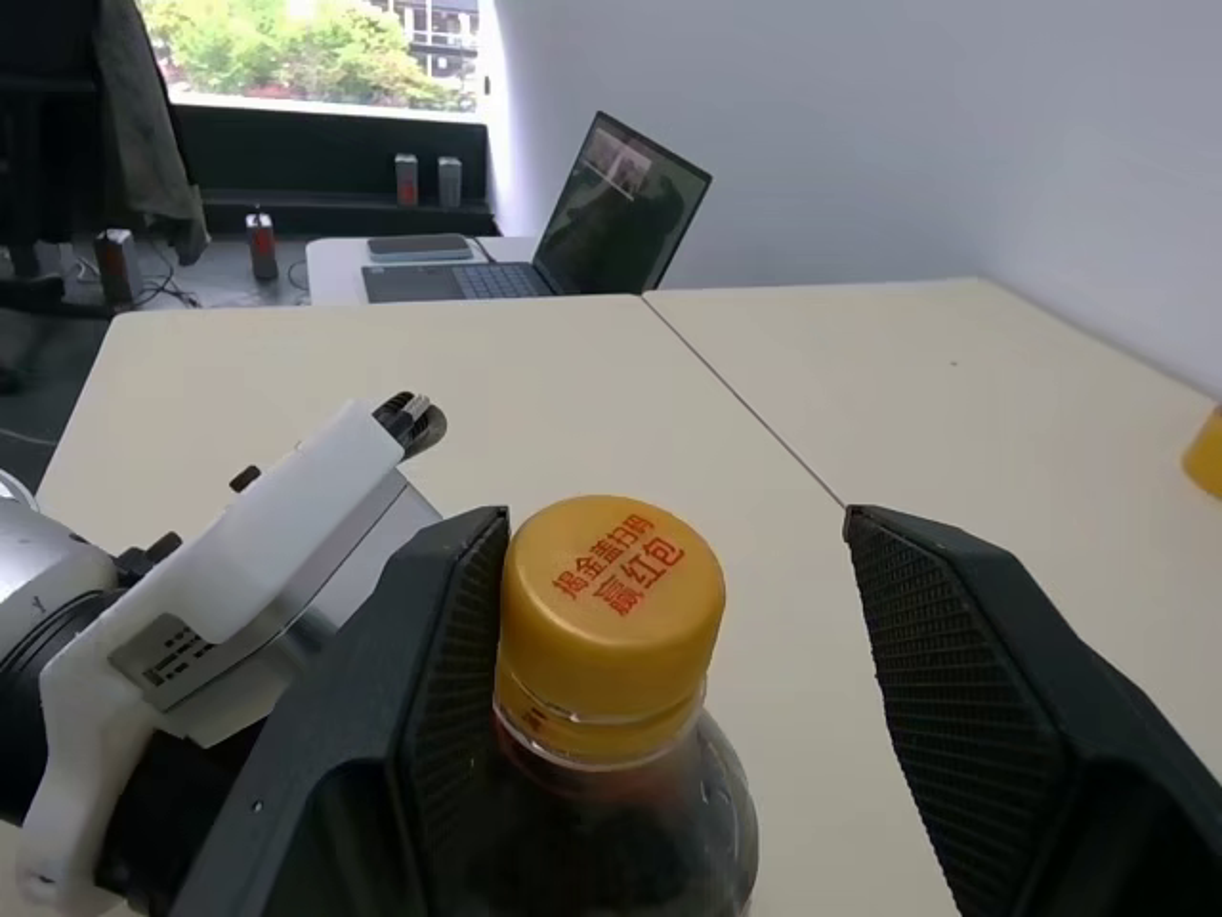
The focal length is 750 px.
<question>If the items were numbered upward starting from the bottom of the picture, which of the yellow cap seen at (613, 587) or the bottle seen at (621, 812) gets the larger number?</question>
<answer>The yellow cap.</answer>
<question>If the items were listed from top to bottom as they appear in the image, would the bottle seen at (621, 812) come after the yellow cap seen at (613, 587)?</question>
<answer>Yes.</answer>
